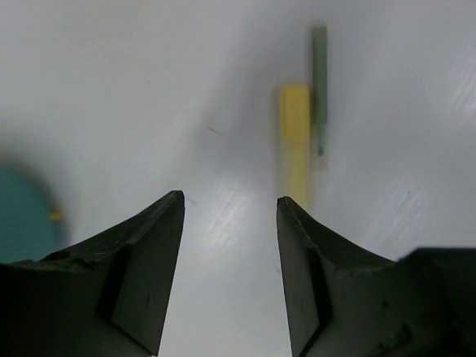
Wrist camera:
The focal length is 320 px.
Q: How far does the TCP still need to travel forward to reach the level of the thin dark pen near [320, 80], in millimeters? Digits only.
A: 133
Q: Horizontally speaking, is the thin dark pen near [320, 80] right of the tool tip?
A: Yes.
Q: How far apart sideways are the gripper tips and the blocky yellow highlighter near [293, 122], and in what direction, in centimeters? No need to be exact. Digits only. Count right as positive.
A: 5
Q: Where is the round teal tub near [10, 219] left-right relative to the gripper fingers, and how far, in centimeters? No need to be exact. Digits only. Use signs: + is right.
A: -17
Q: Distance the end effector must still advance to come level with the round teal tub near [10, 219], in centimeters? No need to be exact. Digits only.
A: 4
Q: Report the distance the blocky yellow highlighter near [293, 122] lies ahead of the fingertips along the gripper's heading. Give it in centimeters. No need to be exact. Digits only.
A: 10
